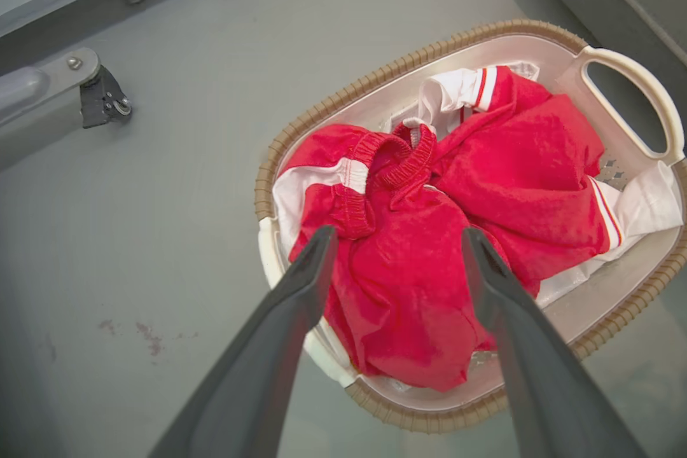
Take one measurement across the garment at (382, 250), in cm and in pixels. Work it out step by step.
Actual size ≈ 19.9 cm
Edge pixels: (333, 126), (437, 389)
Size in pixels = √((437 - 333)² + (389 - 126)²) = 283 px
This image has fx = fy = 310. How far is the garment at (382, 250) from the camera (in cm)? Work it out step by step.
Depth = focal length · actual size / size in pixels = 310 · 19.9 / 283 = 21.8 cm
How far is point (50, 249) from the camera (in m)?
0.345
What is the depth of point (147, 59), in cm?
41.0
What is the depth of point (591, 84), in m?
0.260
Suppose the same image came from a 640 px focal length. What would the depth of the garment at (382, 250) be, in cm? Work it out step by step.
Depth = focal length · actual size / size in pixels = 640 · 19.9 / 283 = 45.0 cm
